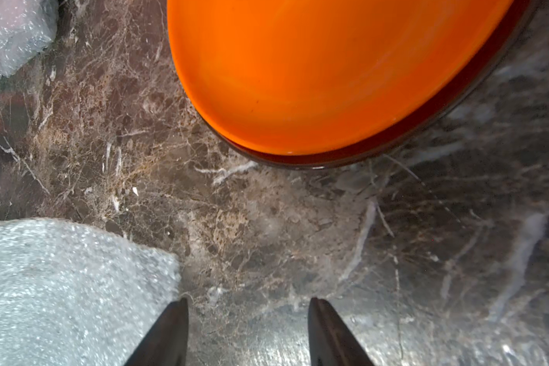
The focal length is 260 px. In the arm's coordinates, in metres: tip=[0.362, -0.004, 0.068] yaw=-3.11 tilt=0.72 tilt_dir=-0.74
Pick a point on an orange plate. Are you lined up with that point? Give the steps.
Orange plate: at (326, 24)
Spot straight below the gripper: (300, 267)
Error right in the image: about 0.020 m
Error up in the image: about 0.111 m
Image right, in the arm's axes = (cos(yaw), sin(yaw)) = (cos(-3.11), sin(-3.11)) = (-1.000, -0.032)
Image up, in the arm's axes = (-sin(yaw), cos(yaw)) = (0.032, -1.000)
Move = error right * image right + error up * image up = 0.020 * (-1.000, -0.032) + 0.111 * (0.032, -1.000) = (-0.016, -0.112) m
Goal = tip + move = (0.362, -0.004) + (-0.016, -0.112) = (0.346, -0.116) m
Distance to move = sqrt((-0.016)^2 + (-0.112)^2) = 0.113 m
Lined up (within 0.02 m)? 0.113 >= 0.02, so no
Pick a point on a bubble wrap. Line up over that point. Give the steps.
Bubble wrap: at (10, 30)
Spot straight below the gripper: (300, 267)
Error right in the image: about -0.270 m
Error up in the image: about 0.172 m
Image right, in the arm's axes = (cos(yaw), sin(yaw)) = (cos(-3.11), sin(-3.11)) = (-1.000, -0.032)
Image up, in the arm's axes = (-sin(yaw), cos(yaw)) = (0.032, -1.000)
Move = error right * image right + error up * image up = -0.270 * (-1.000, -0.032) + 0.172 * (0.032, -1.000) = (0.276, -0.163) m
Goal = tip + move = (0.362, -0.004) + (0.276, -0.163) = (0.638, -0.167) m
Distance to move = sqrt(0.276^2 + (-0.163)^2) = 0.321 m
Lined up already (within 0.02 m)? 0.321 >= 0.02, so no
